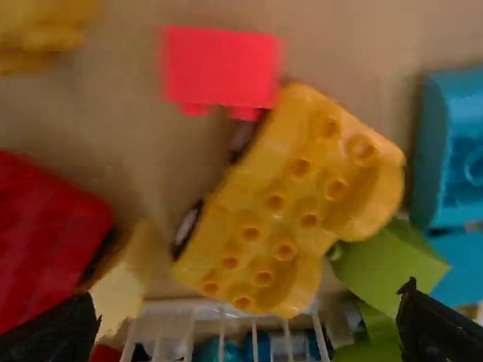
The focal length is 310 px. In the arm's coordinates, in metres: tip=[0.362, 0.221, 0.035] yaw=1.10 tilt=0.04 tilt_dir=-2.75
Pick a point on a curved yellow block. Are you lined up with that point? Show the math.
Curved yellow block: at (317, 181)
Going straight down, the gripper lands at: (249, 247)
Gap right in the picture ≈ 0.025 m
Gap up in the picture ≈ 0.028 m
Picture right, in the arm's axes = (cos(yaw), sin(yaw)) = (cos(1.10), sin(1.10)) = (0.454, 0.891)
Picture up, in the arm's axes = (-sin(yaw), cos(yaw)) = (-0.891, 0.454)
Move = gap right * picture right + gap up * picture up = 0.025 * (0.454, 0.891) + 0.028 * (-0.891, 0.454) = (-0.014, 0.035) m
New position = tip + move = (0.362, 0.221) + (-0.014, 0.035) = (0.348, 0.256) m
Distance to move = sqrt((-0.014)^2 + 0.035^2) = 0.038 m
Lined up (within 0.02 m)? 0.038 >= 0.02, so no
